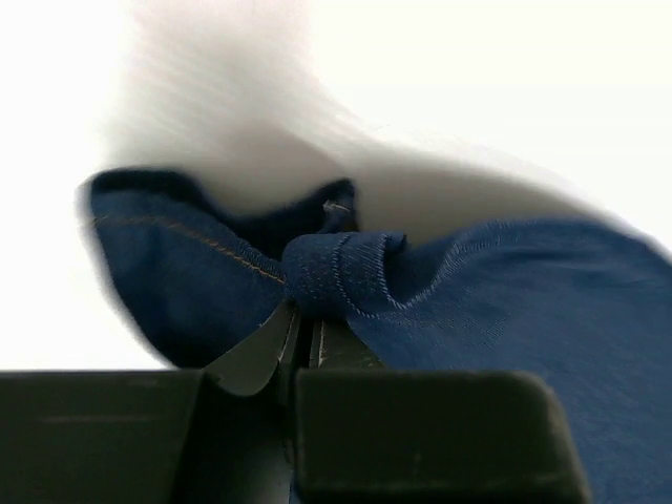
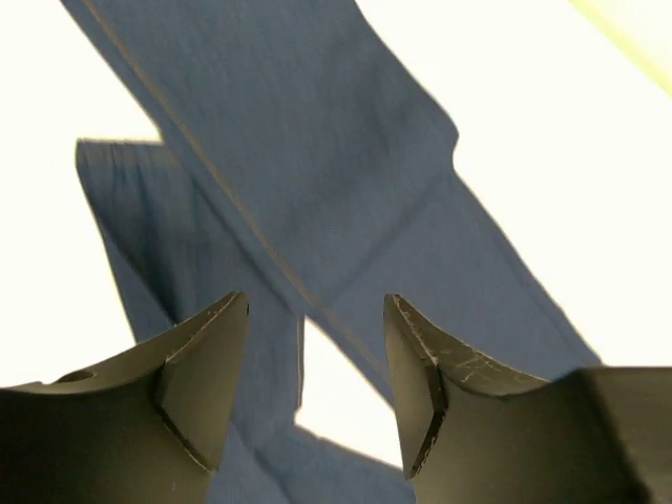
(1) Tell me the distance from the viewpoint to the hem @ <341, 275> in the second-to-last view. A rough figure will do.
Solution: I'd say 12 centimeters.
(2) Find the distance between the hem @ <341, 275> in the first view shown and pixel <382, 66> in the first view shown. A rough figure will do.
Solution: Close to 9 centimeters.
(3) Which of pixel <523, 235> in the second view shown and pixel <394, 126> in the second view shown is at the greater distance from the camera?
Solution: The more distant is pixel <523, 235> in the second view shown.
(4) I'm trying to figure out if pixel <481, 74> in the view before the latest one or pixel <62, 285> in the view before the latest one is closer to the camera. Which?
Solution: Should be pixel <481, 74> in the view before the latest one.
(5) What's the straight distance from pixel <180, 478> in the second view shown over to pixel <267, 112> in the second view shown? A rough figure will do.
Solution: 25 centimeters
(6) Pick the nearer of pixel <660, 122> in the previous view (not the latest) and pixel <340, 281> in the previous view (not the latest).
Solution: Pixel <340, 281> in the previous view (not the latest) is nearer.
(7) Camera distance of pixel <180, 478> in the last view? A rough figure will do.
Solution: It's roughly 9 centimeters from the lens.
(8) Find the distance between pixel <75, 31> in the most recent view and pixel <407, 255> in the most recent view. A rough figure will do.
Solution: My estimate is 28 centimeters.
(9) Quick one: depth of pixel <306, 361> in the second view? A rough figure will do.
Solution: It's about 35 centimeters away.
